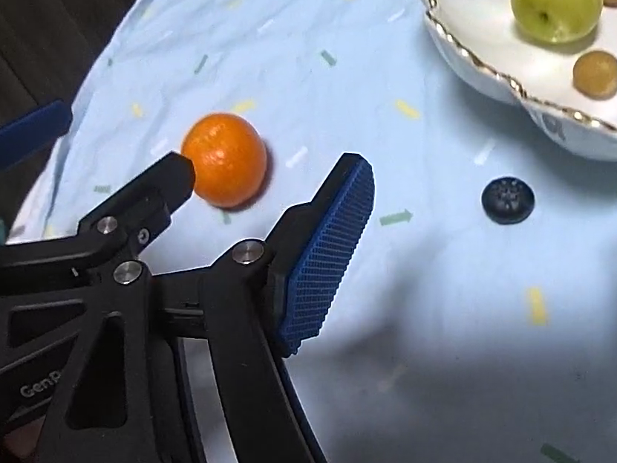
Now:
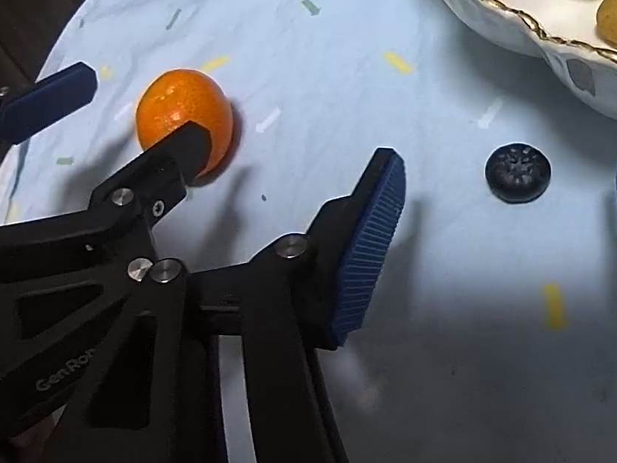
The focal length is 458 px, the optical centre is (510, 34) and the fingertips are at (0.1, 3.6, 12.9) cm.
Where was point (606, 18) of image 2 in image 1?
[580, 73]
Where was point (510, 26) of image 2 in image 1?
[498, 85]
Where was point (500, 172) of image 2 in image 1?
[493, 199]
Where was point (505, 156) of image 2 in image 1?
[497, 187]
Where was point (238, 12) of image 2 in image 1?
[261, 60]
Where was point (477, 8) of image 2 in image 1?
[471, 69]
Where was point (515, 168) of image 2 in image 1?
[505, 196]
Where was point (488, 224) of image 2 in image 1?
[483, 241]
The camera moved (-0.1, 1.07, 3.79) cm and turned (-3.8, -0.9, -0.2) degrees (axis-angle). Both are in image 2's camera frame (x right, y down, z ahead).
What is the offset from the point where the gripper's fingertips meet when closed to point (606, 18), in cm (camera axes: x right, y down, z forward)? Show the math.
Match in image 1: (580, 73)
Lens distortion: small
Corrected for the turn = (580, 73) rotated by (3.8, 0.9, 0.2) degrees = (587, 43)
Parallax in y = 43 - 18 = 25 px
Pixels from centre = 43 - 34 = 9 px
Depth = (focal length * move down - pixels from centre * move ahead) / parallax = (458 * 1.07 - 9 * 3.79) / 25 = (490.06 - 34.11) / 25 = 455.95 / 25 = 18.2 cm
Right of the camera = (x - centre x) * depth / focal length = (606 - 510) * 18.2 / 458 = 3.8 cm
Down from the camera = (y - centre y) * depth / focal length = (18 - 34) * 18.2 / 458 = -0.6 cm
From the fingertips = (right, down, depth) - fingertips = (3.8, -0.6, 18.2) - (0.1, 3.6, 12.9) = (3.7, -4.2, 5.3) cm
Between the fingers? no
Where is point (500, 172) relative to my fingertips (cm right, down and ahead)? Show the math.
Match in image 1: (493, 199)
Lens distortion: small
Corrected for the turn = (493, 199) rotated by (3.8, 0.9, 0.2) degrees = (500, 165)
Parallax in y = 165 - 172 = -7 px, too small to triangulate
Depth by eye: about 14.8 cm
Right of the camera = (x - centre x) * depth / focal length = (500 - 510) * 14.8 / 458 = -0.3 cm
Down from the camera = (y - centre y) * depth / focal length = (172 - 34) * 14.8 / 458 = 4.5 cm
From the fingertips = (right, down, depth) - fingertips = (-0.3, 4.5, 14.8) - (0.1, 3.6, 12.9) = (-0.4, 0.9, 1.9) cm
Between the fingers? no
